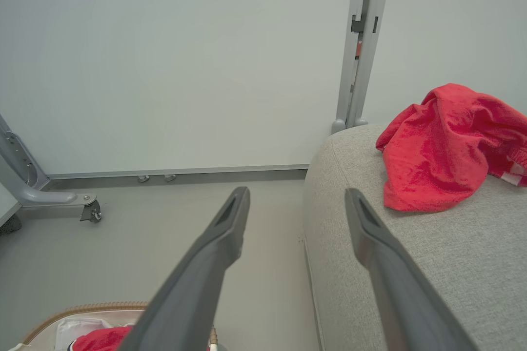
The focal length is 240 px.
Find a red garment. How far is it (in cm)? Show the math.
Pixel: (454, 146)
Endpoints: (444, 85), (473, 193)
Span in the image = √((473 − 444)² + (193 − 85)²) = 112 px
Actual span ≈ 11.9 cm
Depth = focal length × actual span / span in the image = 240 × 11.9 / 112 = 25.5 cm
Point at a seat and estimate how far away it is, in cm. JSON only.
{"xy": [464, 272], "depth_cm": 20.2}
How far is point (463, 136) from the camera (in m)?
0.234
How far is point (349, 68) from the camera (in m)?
0.630
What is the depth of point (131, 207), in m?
0.743
